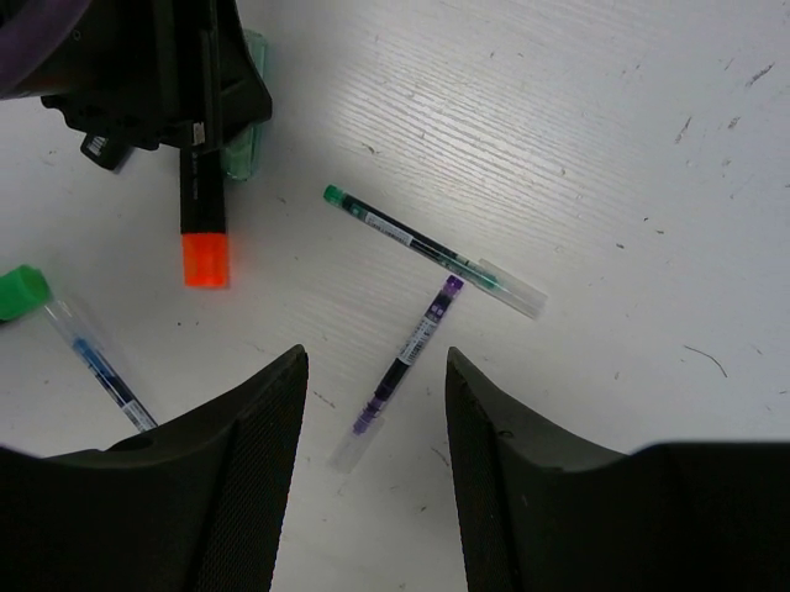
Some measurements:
TCP to the purple pen located at (352, 447) along tool axis: 0.040 m
gripper advance to level with the blue pen located at (62, 315): 0.114 m
jaw tip to the green pen located at (484, 274) distance: 0.144 m
the purple pen located at (352, 447) horizontal side vs hand: left
required lateral move for the blue pen located at (62, 315): left
